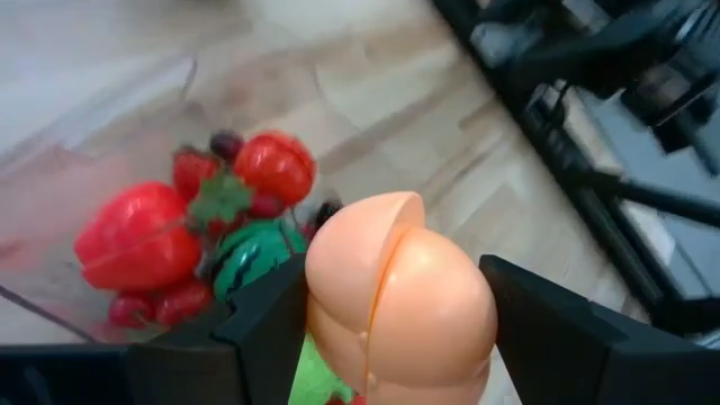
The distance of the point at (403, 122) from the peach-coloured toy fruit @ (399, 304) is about 32.3 cm.
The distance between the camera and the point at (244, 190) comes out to 22.7 cm.
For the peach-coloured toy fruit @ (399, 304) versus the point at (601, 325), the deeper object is the peach-coloured toy fruit @ (399, 304).
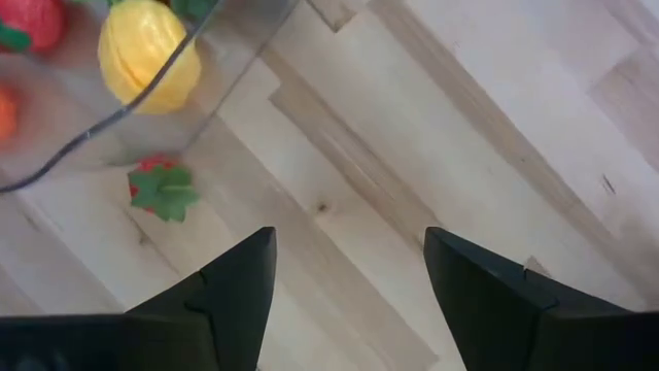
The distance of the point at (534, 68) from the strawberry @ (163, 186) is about 23.1 cm.
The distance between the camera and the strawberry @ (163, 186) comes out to 19.0 cm.
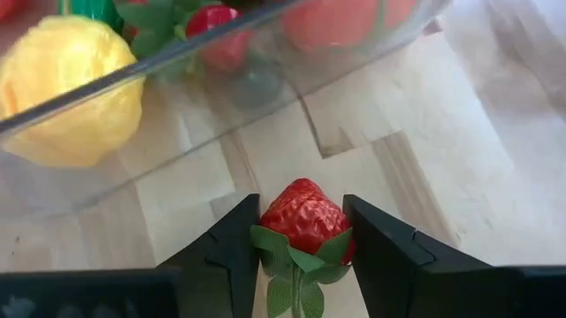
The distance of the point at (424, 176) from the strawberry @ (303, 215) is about 8.2 cm.
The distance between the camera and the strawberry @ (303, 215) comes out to 8.7 cm.
